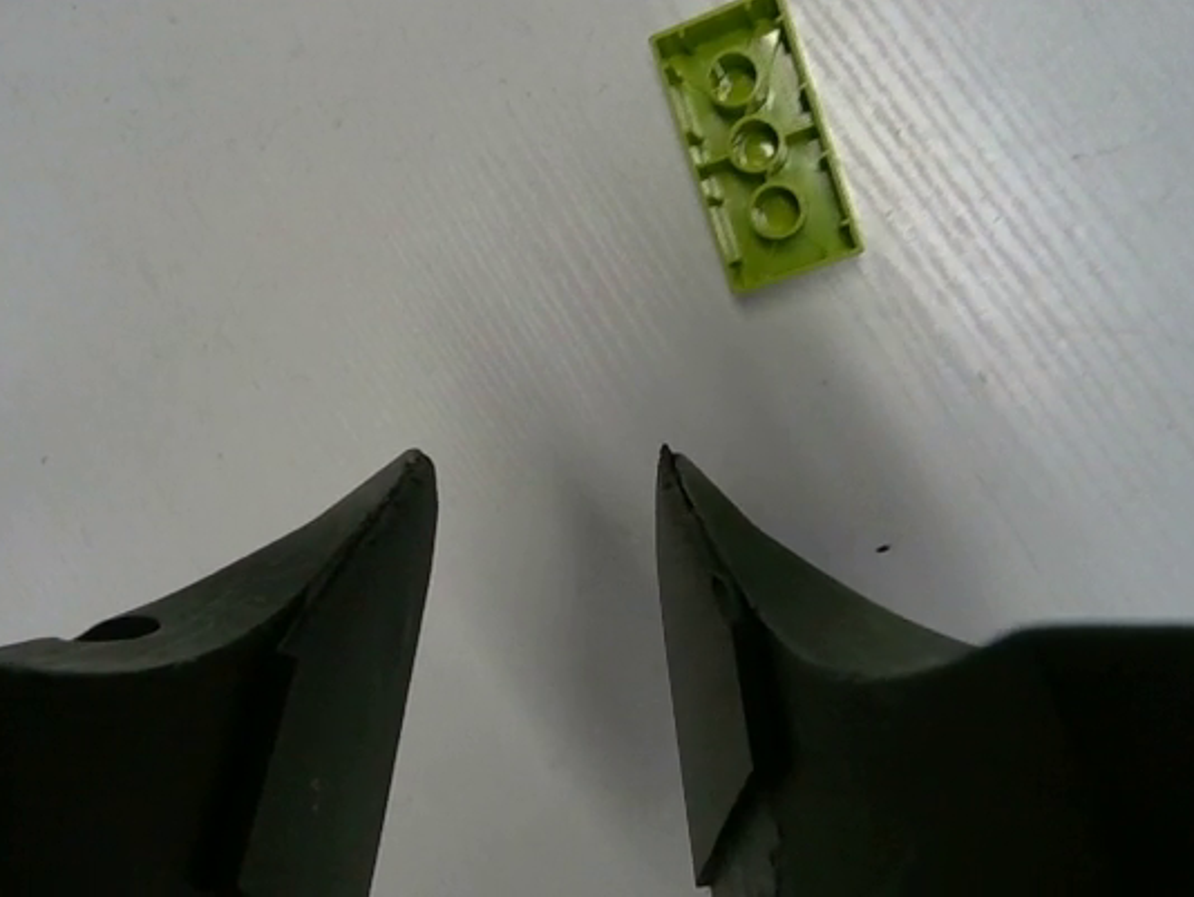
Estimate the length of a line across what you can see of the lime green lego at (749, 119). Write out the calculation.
True size ≈ 6.4 cm
Edges: (714, 12), (800, 271)
Apparent size = √((800 - 714)² + (271 - 12)²) = 273 px
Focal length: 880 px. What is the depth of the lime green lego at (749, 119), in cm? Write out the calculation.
Depth = focal length · true size / apparent size = 880 · 6.4 / 273 = 20.6 cm
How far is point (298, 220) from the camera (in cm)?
26.0
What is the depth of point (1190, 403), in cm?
20.3
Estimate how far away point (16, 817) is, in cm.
4.3
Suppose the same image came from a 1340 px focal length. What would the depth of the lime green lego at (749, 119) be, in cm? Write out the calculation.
Depth = focal length · true size / apparent size = 1340 · 6.4 / 273 = 31.4 cm
